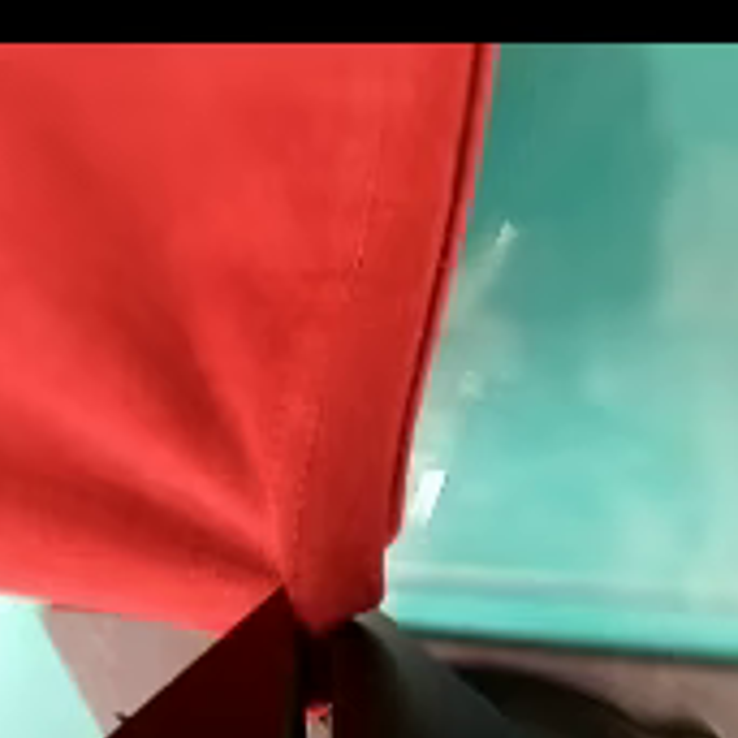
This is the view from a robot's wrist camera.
In this image, is the surface at 602,101 over 11 inches away from the camera? (Y/N)
N
How far into the scene is the surface at 528,671, counting from the camera (inches)? Round it. Spell it out.
Thirteen inches
Tell me how far into the scene the surface at 688,364 sits, measured from the camera. Measure in inches. Round it. Spell it out.
Nine inches
When you look at this photo, can you tell me which of the two, the surface at 571,330 or the surface at 584,666, is positioned farther away from the camera that took it?
The surface at 584,666
Please report the distance between the lens and the surface at 735,692. Measure in inches. Round it. Spell it out.
Twelve inches
Find the distance between the surface at 222,684 and the camera. Measure in inches. Round it. Spell it out.
Five inches
